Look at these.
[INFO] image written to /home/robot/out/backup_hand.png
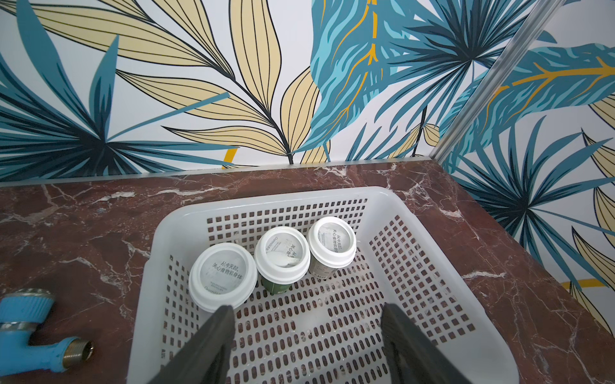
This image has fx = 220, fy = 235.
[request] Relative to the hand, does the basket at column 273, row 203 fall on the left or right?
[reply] left
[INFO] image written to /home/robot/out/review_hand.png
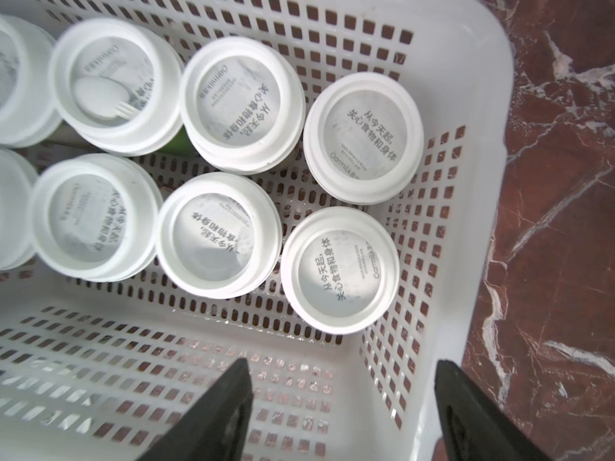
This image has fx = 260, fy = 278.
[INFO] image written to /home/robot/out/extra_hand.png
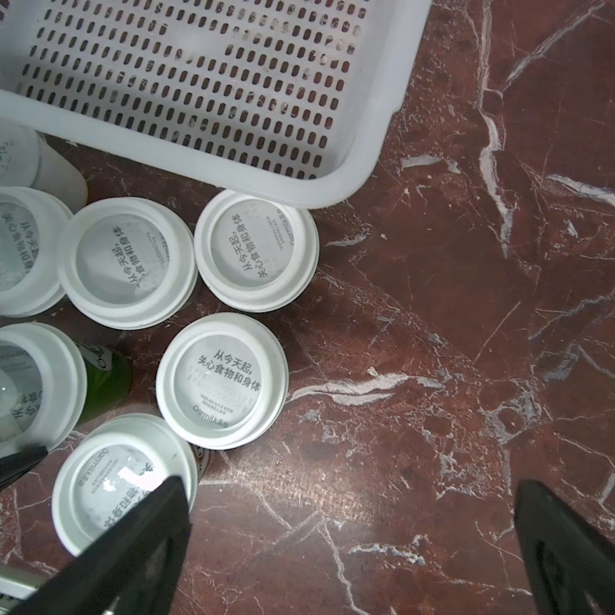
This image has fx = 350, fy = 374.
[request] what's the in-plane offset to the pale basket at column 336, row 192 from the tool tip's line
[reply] left 0.3 inches, up 2.2 inches
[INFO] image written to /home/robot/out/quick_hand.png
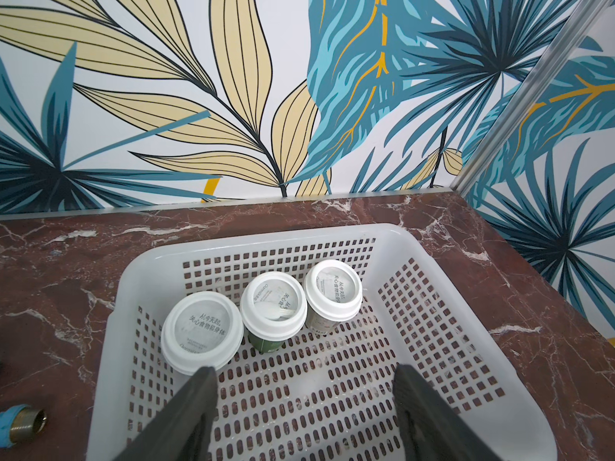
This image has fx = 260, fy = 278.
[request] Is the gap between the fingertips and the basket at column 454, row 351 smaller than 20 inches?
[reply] yes
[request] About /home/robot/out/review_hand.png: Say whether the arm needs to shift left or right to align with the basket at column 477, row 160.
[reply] right
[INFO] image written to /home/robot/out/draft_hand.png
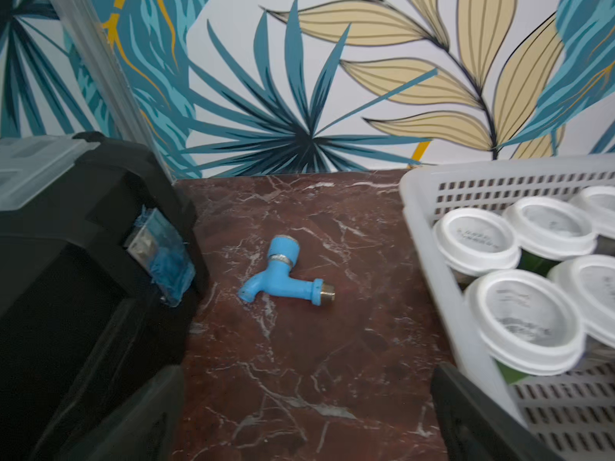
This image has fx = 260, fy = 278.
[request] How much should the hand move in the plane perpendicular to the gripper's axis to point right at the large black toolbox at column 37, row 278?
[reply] left 5.3 inches, up 0.3 inches
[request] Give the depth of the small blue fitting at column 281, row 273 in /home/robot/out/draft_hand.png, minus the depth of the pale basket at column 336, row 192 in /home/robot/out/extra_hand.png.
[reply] 5.0 inches
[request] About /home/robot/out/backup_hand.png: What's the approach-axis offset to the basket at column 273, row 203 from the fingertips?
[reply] 7.7 inches
